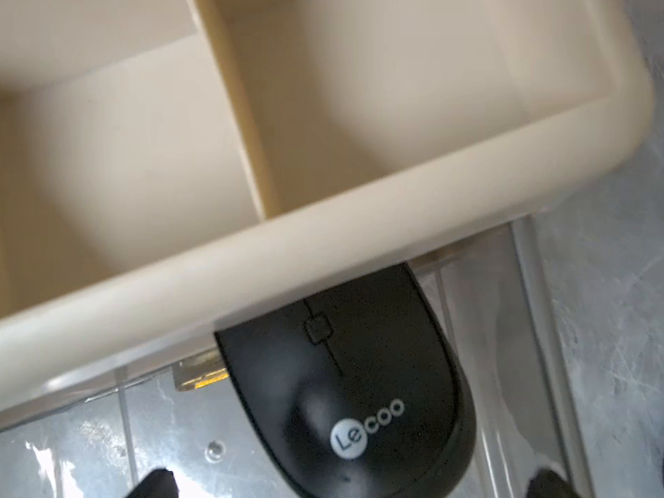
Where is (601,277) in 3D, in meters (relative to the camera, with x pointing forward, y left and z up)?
(0.309, -0.181, -0.018)

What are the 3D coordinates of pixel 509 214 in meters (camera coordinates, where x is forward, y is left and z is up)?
(0.077, -0.030, 0.005)

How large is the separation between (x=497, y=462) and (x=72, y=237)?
290 millimetres

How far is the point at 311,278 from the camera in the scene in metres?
0.069

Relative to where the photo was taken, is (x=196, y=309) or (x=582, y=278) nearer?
(x=196, y=309)

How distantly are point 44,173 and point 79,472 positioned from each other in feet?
0.951

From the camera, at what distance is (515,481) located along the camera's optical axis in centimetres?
29.8

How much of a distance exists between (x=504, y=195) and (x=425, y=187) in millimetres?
12

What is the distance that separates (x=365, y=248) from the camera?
2.63 inches

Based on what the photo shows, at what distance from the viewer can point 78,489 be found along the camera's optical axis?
0.316 metres

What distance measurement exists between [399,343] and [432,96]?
0.062 meters

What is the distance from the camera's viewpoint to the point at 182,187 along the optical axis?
9.1 cm

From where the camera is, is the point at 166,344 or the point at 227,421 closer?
the point at 166,344

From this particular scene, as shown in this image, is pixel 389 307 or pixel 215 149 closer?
pixel 215 149

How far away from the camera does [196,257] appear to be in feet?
0.212

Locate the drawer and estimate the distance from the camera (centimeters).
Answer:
(88, 464), 31.8 centimeters

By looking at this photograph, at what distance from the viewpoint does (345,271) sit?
0.071 metres

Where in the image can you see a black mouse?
(356, 414)

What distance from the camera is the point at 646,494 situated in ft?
0.960
